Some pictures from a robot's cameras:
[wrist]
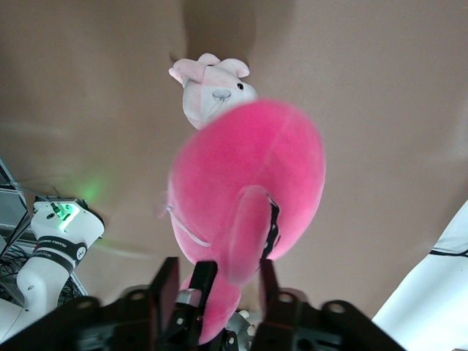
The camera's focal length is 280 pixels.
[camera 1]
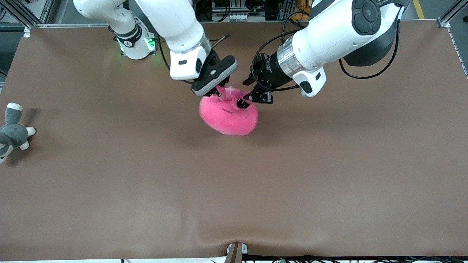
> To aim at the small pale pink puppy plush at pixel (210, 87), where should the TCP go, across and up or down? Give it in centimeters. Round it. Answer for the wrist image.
left by 3 / up by 19
